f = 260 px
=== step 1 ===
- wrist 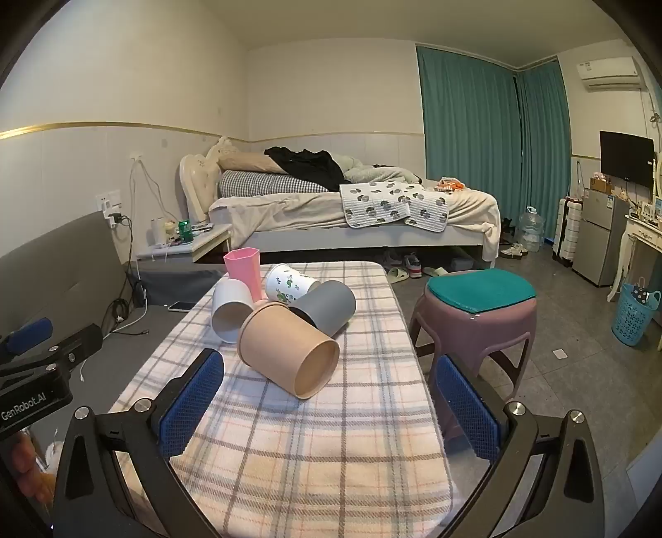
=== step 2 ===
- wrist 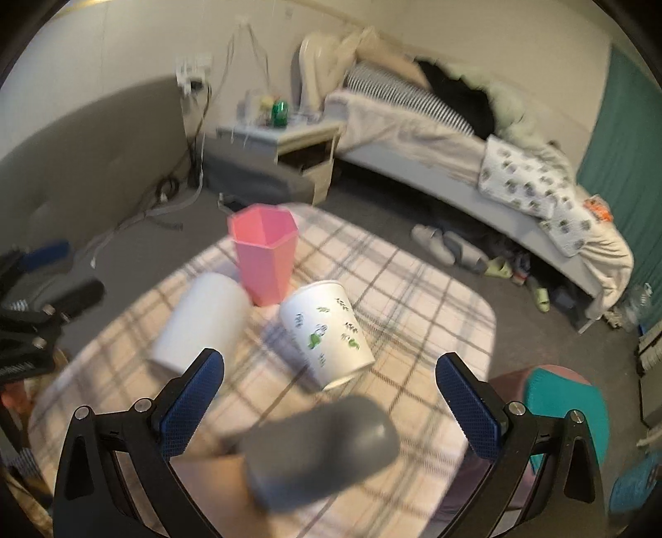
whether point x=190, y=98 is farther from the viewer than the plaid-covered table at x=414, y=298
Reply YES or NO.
YES

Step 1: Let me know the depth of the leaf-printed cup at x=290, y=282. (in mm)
420

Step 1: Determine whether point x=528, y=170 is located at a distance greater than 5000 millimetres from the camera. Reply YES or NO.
NO

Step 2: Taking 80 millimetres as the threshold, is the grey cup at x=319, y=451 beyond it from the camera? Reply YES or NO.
YES

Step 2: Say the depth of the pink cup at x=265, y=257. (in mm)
220

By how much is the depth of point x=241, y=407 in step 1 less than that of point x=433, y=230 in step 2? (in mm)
993

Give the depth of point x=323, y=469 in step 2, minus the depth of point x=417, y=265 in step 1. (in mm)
-1565

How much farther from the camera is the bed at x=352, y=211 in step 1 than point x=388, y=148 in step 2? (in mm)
344

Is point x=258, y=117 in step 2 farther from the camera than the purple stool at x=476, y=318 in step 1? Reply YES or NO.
YES

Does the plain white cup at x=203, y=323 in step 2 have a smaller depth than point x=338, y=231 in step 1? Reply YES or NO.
YES

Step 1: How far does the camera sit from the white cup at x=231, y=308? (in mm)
350

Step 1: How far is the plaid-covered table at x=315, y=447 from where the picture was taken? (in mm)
199

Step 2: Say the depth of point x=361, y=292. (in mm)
309

